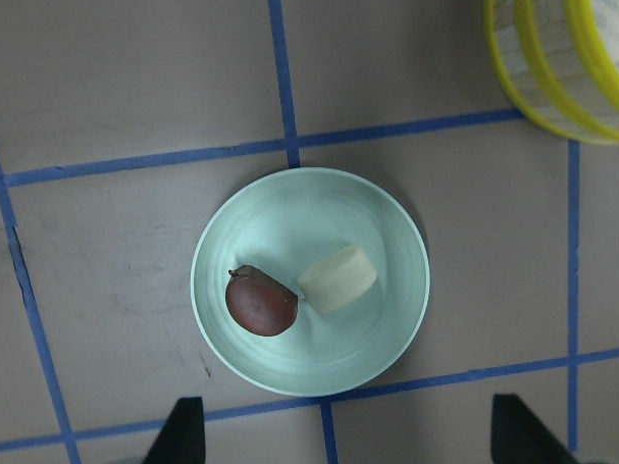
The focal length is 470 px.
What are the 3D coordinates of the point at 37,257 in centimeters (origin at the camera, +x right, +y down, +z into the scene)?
(-23.1, 2.2, 40.0)

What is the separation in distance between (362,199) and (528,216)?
5.97 inches

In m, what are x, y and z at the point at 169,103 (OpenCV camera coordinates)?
(-0.112, -0.103, 0.380)

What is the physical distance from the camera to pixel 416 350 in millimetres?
440

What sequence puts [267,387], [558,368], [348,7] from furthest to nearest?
[558,368] > [267,387] > [348,7]

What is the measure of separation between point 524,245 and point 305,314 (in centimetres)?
20.7

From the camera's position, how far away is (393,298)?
0.421 m

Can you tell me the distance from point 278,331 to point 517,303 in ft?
0.735

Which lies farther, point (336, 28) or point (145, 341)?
point (145, 341)

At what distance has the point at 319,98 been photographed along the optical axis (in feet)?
1.267

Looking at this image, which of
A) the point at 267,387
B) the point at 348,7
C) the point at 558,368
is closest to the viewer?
the point at 348,7

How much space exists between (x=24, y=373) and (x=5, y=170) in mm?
182

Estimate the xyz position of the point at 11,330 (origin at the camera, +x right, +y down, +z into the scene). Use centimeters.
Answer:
(-26.2, 8.7, 41.2)

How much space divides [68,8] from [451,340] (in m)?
0.425

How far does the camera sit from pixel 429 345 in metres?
0.440

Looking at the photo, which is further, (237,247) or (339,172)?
(237,247)

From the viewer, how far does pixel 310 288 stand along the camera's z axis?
1.307ft

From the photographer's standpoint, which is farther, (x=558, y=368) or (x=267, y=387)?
(x=558, y=368)

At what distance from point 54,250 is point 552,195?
43.3cm

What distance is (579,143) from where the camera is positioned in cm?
40.7

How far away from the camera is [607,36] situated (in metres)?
0.300

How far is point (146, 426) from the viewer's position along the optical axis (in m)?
0.441

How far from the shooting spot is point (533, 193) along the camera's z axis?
0.414m
